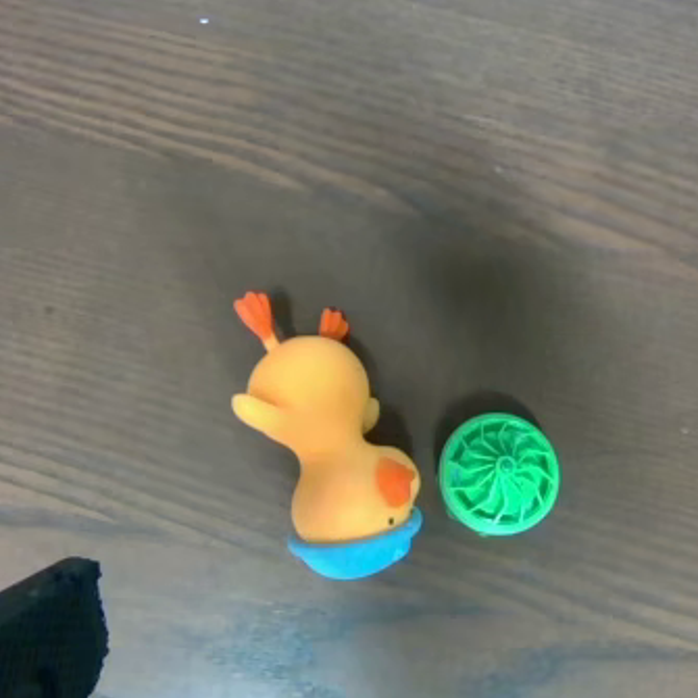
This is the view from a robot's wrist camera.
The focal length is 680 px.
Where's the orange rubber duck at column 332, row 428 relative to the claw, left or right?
left
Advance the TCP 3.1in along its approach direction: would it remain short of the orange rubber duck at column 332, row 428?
yes
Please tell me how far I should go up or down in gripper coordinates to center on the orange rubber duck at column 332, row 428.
down: 2.8in
